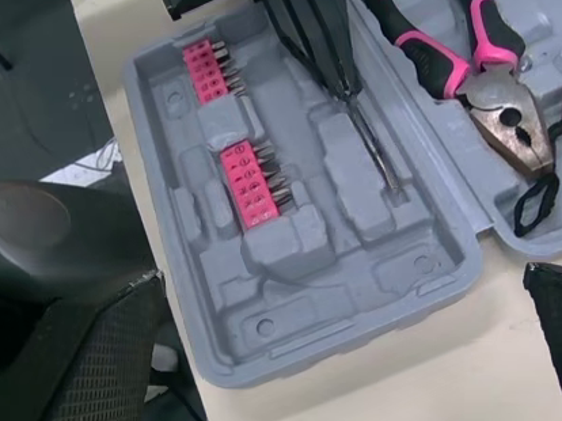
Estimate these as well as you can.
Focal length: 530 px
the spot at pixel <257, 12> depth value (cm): 29.6
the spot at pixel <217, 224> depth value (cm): 24.2
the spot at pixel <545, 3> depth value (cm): 26.0
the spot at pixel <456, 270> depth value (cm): 20.3
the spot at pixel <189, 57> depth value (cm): 29.6
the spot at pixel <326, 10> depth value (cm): 25.3
